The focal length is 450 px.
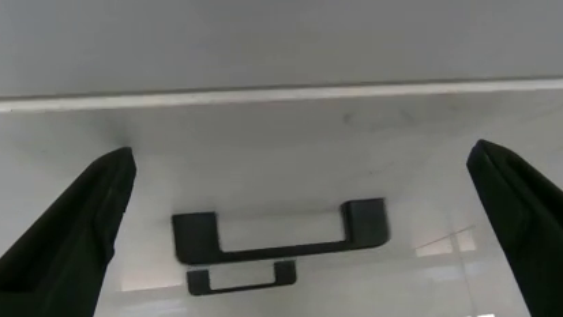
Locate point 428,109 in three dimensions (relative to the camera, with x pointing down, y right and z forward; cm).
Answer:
(-1.4, 4.4, 13.6)

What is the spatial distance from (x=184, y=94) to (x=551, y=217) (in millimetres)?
92

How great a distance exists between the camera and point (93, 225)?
0.100m

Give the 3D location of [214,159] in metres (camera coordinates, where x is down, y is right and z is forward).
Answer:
(0.001, -0.022, 0.148)

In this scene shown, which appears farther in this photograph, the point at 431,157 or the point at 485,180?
the point at 431,157

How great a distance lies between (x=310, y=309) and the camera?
1.925 ft

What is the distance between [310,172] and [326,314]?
0.469m

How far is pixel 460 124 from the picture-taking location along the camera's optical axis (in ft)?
0.485

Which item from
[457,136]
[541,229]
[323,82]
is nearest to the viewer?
[541,229]

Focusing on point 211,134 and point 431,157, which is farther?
point 431,157

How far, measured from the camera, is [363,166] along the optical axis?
0.556ft

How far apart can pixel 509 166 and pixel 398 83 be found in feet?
0.120

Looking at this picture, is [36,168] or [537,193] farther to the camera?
[36,168]

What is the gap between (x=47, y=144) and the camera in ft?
0.412

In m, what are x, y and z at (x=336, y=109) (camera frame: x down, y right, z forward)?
(-0.014, 0.016, 0.130)

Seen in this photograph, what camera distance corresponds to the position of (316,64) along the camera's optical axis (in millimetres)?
123

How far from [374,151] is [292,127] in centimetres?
3.9

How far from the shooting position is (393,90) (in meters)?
0.126

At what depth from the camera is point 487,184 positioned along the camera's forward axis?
11.8 cm

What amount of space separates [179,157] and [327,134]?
0.048m

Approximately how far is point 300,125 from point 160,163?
48 mm

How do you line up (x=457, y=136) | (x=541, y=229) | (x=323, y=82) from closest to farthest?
(x=541, y=229), (x=323, y=82), (x=457, y=136)

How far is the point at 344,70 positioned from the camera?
0.123m
